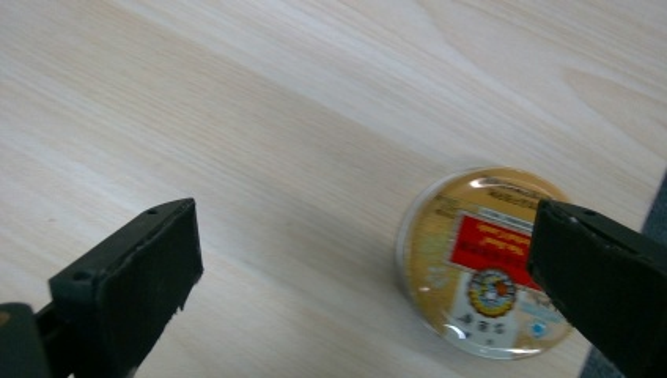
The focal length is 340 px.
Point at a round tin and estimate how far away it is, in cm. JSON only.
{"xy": [480, 303], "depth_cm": 12.4}
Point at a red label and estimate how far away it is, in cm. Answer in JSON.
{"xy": [490, 248], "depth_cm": 12.6}
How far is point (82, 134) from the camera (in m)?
0.155
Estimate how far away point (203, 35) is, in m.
0.159
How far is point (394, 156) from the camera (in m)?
0.153
